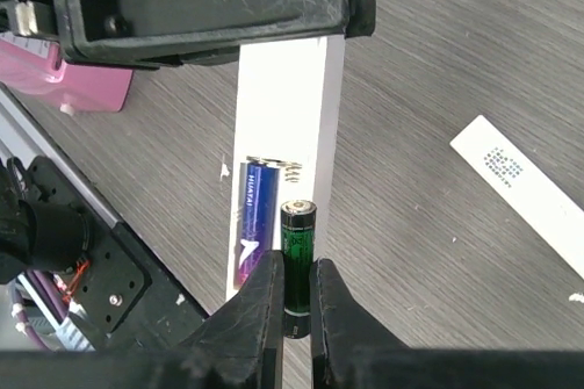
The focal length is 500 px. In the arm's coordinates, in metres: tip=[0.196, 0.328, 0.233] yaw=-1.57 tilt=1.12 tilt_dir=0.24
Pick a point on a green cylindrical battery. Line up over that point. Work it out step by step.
Green cylindrical battery: at (297, 238)
Spot straight below the gripper: (438, 288)
Gap right in the image ≈ 0.008 m, ignoring height (the point only appears left of the landing spot because of the viewpoint)
Gap up in the image ≈ 0.007 m
Image right, in the arm's axes = (cos(yaw), sin(yaw)) = (cos(-1.57), sin(-1.57)) = (0.001, -1.000)
Image up, in the arm's axes = (-sin(yaw), cos(yaw)) = (1.000, 0.001)
Move = gap right × image right + gap up × image up = 0.008 × (0.001, -1.000) + 0.007 × (1.000, 0.001) = (0.007, -0.008) m
Goal = tip + move = (0.196, 0.328) + (0.007, -0.008) = (0.203, 0.320) m
Length of the move = √(0.007² + (-0.008)²) = 0.011 m
Lined up before moving (within 0.02 m)? 0.011 < 0.02, so yes
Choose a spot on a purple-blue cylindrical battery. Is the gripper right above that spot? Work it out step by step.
Purple-blue cylindrical battery: at (251, 227)
Spot straight below the gripper: (438, 288)
Gap right in the image ≈ -0.022 m
Gap up in the image ≈ 0.015 m
Image right, in the arm's axes = (cos(yaw), sin(yaw)) = (cos(-1.57), sin(-1.57)) = (0.001, -1.000)
Image up, in the arm's axes = (-sin(yaw), cos(yaw)) = (1.000, 0.001)
Move = gap right × image right + gap up × image up = -0.022 × (0.001, -1.000) + 0.015 × (1.000, 0.001) = (0.015, 0.022) m
Goal = tip + move = (0.196, 0.328) + (0.015, 0.022) = (0.211, 0.350) m
Length of the move = √(0.015² + 0.022²) = 0.027 m
Lined up (within 0.02 m)? 0.027 ≥ 0.02, so no
